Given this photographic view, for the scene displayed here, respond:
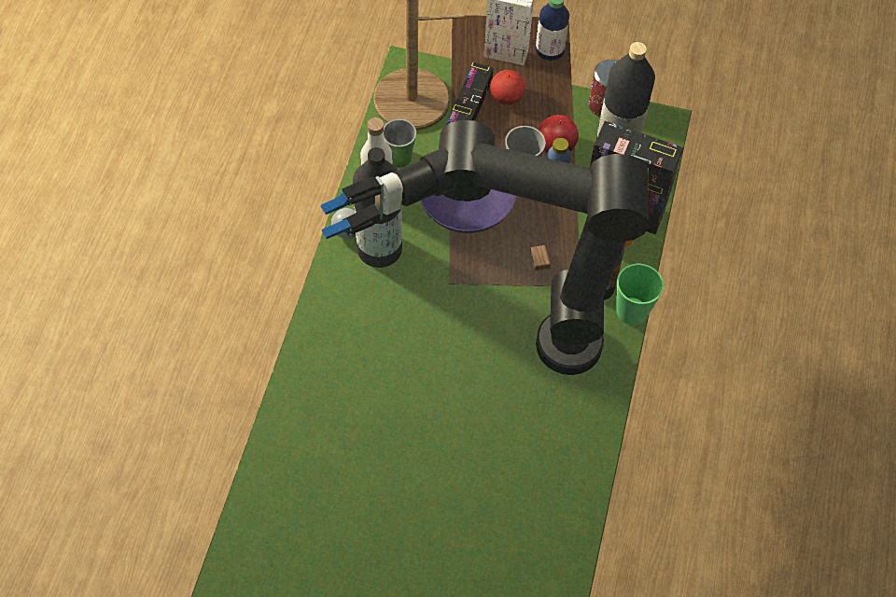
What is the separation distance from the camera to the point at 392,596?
91.51 inches

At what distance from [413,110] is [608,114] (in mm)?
415

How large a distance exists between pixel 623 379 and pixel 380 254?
1.689 feet

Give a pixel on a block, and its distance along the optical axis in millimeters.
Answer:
[539, 257], 2648 millimeters

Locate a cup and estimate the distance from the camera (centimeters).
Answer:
(400, 141), 277.1 centimeters

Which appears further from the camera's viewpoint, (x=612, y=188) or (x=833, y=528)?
(x=833, y=528)

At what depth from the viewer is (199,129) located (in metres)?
3.868

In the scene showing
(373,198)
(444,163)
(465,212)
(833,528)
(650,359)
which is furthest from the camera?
(650,359)

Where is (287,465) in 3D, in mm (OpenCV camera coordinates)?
(-285, 297, 2440)

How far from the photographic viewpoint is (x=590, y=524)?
7.866 feet

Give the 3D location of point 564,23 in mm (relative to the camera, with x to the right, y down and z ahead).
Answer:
(240, -567, 2826)

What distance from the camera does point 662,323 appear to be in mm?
3590

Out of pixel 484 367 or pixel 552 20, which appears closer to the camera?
pixel 484 367

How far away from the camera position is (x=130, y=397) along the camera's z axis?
11.301 feet

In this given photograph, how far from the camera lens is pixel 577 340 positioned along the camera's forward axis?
8.016ft

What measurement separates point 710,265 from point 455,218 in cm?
120.0

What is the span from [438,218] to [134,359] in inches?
46.08

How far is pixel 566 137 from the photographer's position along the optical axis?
8.970 feet

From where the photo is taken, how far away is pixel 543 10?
2826mm
